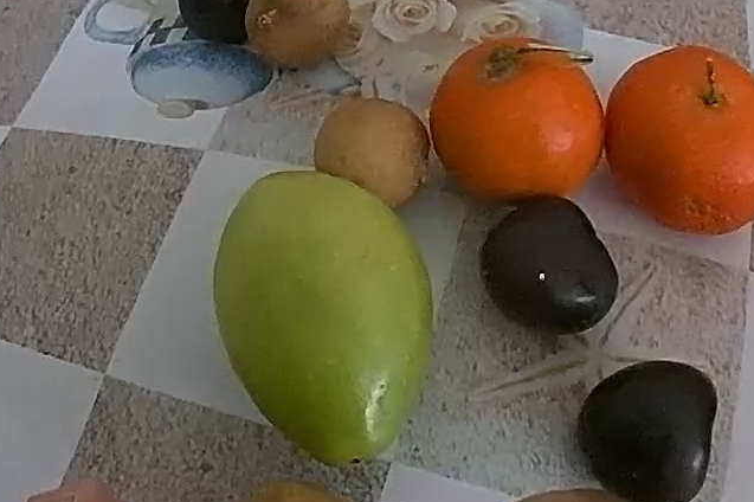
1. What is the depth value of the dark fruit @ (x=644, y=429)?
113 mm
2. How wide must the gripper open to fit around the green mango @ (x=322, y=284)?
37 mm
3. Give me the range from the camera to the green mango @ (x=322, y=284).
117 mm
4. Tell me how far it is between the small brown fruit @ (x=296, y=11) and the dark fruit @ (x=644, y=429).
121 mm
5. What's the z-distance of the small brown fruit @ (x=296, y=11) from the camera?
161 mm
